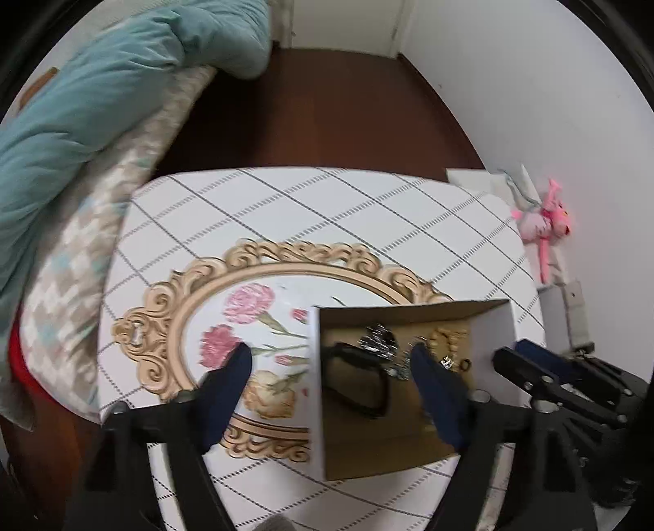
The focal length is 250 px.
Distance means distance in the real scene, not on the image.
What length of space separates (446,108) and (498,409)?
1.53m

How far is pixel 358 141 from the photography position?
0.94 metres

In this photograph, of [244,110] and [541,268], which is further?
[244,110]

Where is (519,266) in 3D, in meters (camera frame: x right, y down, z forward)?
(0.269, -0.016, 0.281)

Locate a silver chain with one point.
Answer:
(380,339)

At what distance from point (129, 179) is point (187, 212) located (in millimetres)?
145

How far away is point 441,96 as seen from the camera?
3.548ft

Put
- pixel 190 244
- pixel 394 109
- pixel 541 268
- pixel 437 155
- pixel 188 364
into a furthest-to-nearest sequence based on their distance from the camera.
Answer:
pixel 394 109 > pixel 437 155 > pixel 541 268 > pixel 190 244 > pixel 188 364

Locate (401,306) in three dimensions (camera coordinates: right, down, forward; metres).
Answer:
(0.050, 0.020, 0.169)

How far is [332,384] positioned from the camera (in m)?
0.20

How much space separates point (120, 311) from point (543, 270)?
97.1 centimetres

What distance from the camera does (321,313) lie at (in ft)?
0.56

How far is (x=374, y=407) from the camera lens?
20.2cm

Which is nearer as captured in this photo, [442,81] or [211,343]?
[211,343]

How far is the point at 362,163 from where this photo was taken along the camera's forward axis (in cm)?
89.7

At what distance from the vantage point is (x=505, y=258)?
28.1 cm

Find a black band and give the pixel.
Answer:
(359,382)

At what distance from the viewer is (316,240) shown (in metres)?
0.25

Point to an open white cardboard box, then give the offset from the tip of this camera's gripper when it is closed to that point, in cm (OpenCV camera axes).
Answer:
(316,380), offset (-0.7, 2.7, 1.2)

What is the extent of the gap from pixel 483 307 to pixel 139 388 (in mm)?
337
